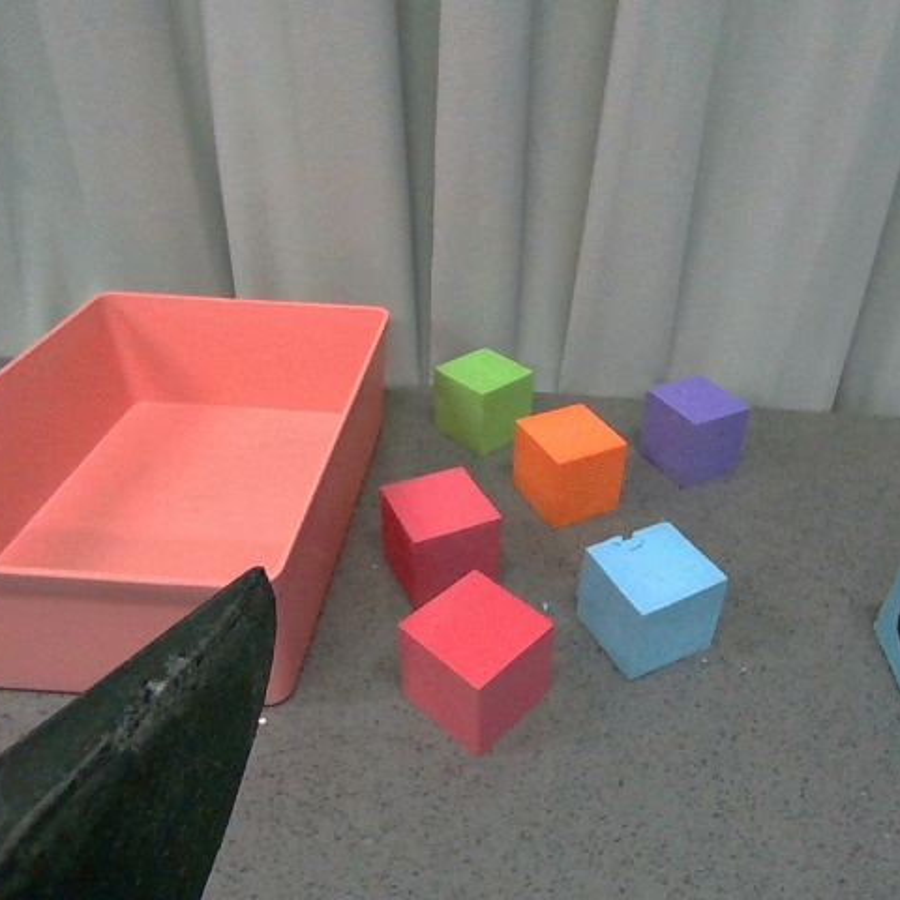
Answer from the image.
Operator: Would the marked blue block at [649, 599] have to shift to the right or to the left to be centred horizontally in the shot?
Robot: left
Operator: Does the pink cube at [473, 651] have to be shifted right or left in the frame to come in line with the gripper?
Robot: right
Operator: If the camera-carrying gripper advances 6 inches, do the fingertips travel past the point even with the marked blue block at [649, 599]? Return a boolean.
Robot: false
